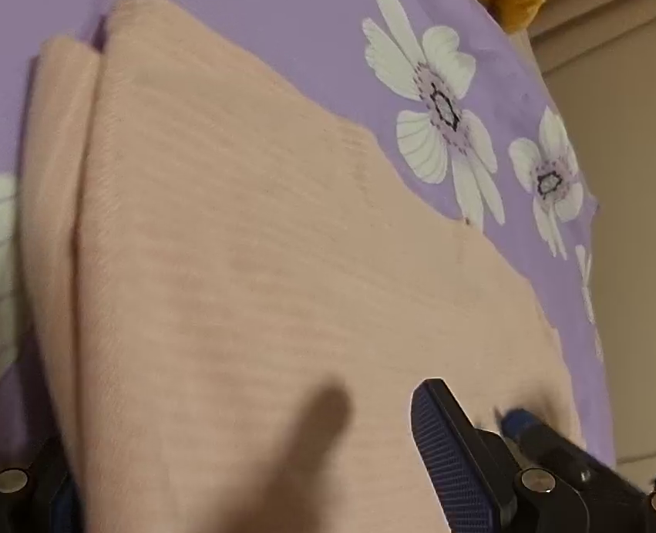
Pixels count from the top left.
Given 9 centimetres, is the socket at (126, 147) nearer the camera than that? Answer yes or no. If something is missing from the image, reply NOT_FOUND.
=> NOT_FOUND
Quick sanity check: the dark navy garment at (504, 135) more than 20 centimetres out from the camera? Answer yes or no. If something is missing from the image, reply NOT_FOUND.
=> NOT_FOUND
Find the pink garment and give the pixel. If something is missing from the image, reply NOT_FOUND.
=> (284, 290)
